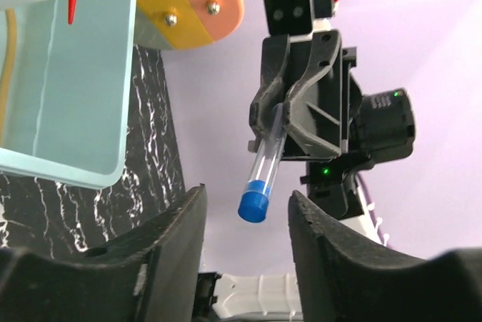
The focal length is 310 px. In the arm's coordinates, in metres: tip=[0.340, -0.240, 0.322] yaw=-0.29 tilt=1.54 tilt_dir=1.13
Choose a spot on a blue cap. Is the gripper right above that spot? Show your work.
Blue cap: pixel (253, 202)
Spot straight below the gripper: (244, 190)
Error right in the picture ≈ -0.011 m (as if seen from straight overhead; perspective puts the point's pixel right of the landing spot)
Error up in the picture ≈ -0.011 m
Picture right, in the arm's axes = (cos(yaw), sin(yaw)) = (cos(-0.29), sin(-0.29)) = (0.958, -0.286)
Picture up, in the arm's axes = (-sin(yaw), cos(yaw)) = (0.286, 0.958)
Move = error right × picture right + error up × picture up = -0.011 × (0.958, -0.286) + (-0.011) × (0.286, 0.958) = (-0.014, -0.007) m
New position = tip + move = (0.340, -0.240) + (-0.014, -0.007) = (0.326, -0.247) m
Length of the move = √((-0.014)² + (-0.007)²) = 0.016 m
Lined up (within 0.02 m)? 0.016 < 0.02, so yes
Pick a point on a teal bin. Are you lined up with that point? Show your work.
Teal bin: pixel (64, 130)
Spot straight below the gripper: (244, 190)
Error right in the picture ≈ 0.093 m (as if seen from straight overhead; perspective puts the point's pixel left of the landing spot)
Error up in the picture ≈ 0.134 m
Picture right, in the arm's axes = (cos(yaw), sin(yaw)) = (cos(-0.29), sin(-0.29)) = (0.958, -0.286)
Picture up, in the arm's axes = (-sin(yaw), cos(yaw)) = (0.286, 0.958)
Move = error right × picture right + error up × picture up = 0.093 × (0.958, -0.286) + 0.134 × (0.286, 0.958) = (0.127, 0.102) m
New position = tip + move = (0.340, -0.240) + (0.127, 0.102) = (0.467, -0.138) m
Length of the move = √(0.127² + 0.102²) = 0.163 m
Lined up (within 0.02 m)? 0.163 ≥ 0.02, so no
